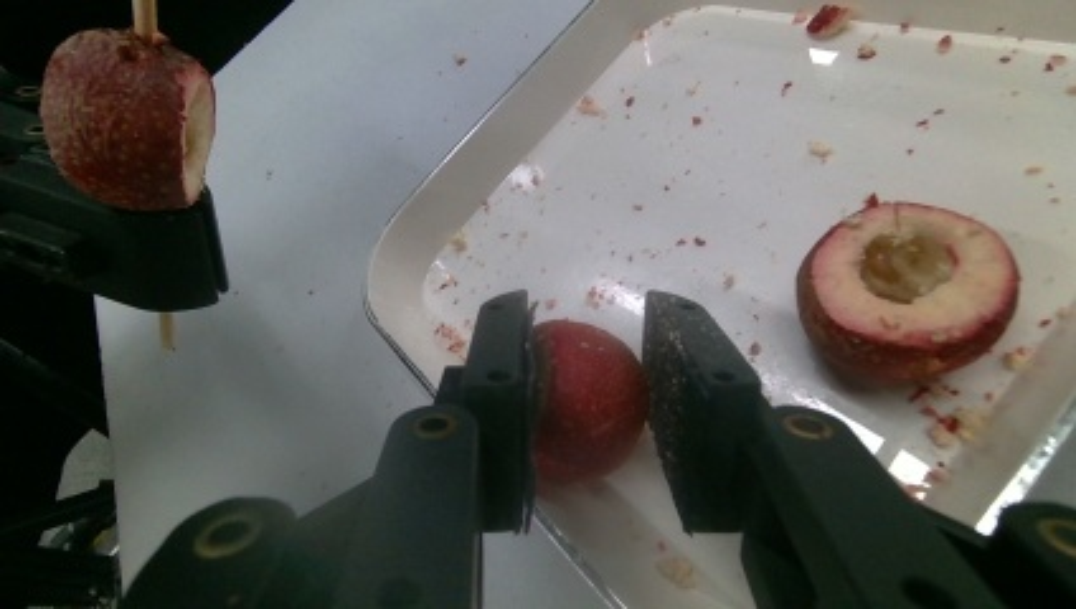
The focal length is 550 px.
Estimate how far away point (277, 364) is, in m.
0.189
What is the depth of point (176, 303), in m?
0.106
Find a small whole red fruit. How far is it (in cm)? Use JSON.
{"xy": [584, 397], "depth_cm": 8.6}
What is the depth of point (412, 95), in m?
0.241
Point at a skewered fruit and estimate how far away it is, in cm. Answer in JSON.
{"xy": [130, 115], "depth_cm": 8.3}
